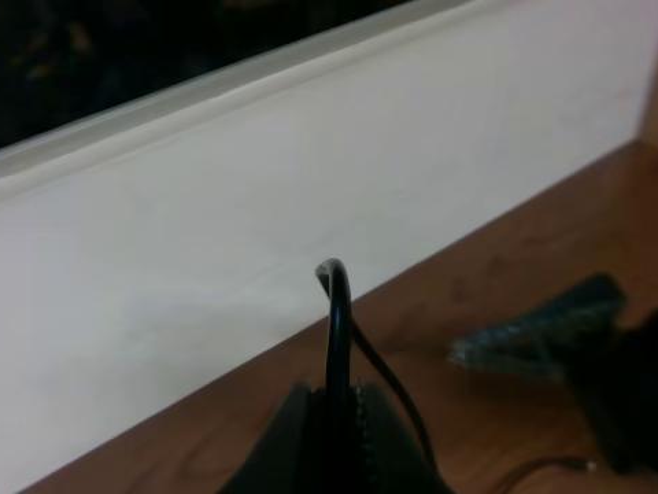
Q1. So which is further, the point at x=285, y=328 or the point at x=103, y=273?
A1. the point at x=285, y=328

Q2. is the camera less than 500 mm away from the point at x=7, y=188
(Y/N)
A2. Y

Q3. Can you see whether the point at x=575, y=220 or the point at x=222, y=83 is farther from the camera?
A3. the point at x=575, y=220

Q4. Work out how far the point at x=499, y=346 is from the camera's viewpoint. Measure in mm.
A4. 204 mm

